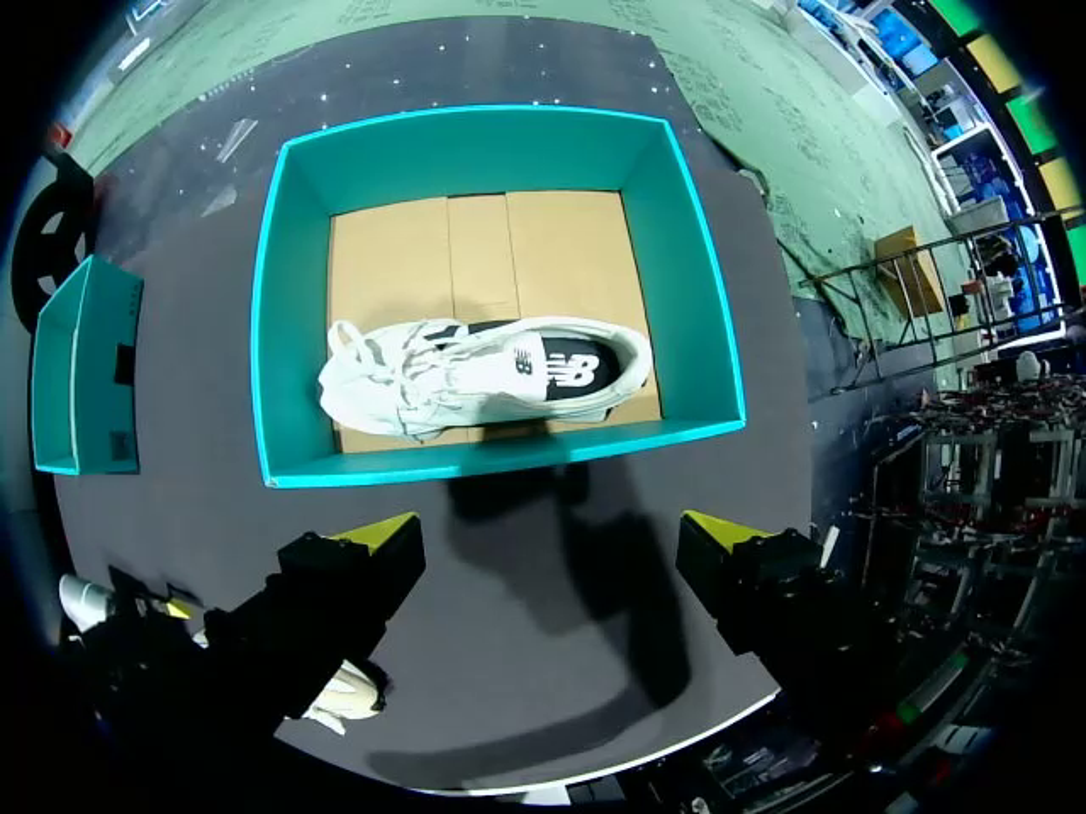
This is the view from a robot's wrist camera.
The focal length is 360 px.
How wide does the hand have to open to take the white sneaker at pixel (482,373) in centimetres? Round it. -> Around 7 cm.
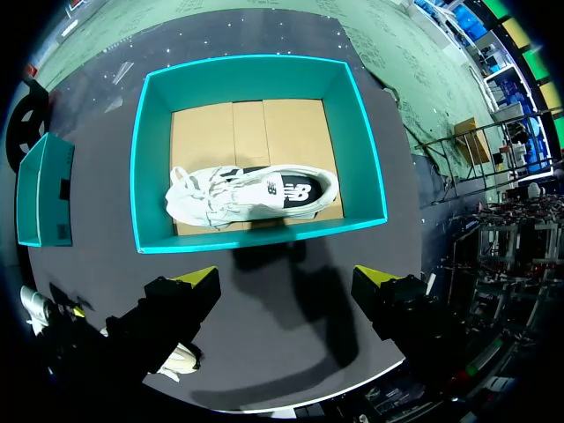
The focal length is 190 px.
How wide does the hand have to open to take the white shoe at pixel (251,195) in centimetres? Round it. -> Around 7 cm.
